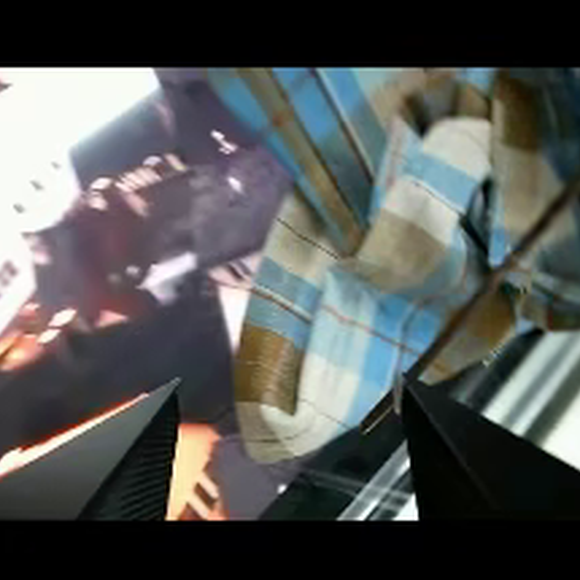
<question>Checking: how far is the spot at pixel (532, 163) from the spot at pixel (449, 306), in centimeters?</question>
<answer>The distance is about 8.4 cm.</answer>
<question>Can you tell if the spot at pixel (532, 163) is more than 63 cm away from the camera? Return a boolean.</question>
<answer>false</answer>
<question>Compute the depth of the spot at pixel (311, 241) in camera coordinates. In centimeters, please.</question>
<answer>35.2 cm.</answer>
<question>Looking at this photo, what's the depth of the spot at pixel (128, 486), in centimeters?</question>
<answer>Roughly 10.9 cm from the viewpoint.</answer>
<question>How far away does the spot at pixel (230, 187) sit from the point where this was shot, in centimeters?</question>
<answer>The camera is 37.8 cm from the spot at pixel (230, 187).</answer>
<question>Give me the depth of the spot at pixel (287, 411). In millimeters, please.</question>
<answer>The camera is 331 mm from the spot at pixel (287, 411).</answer>
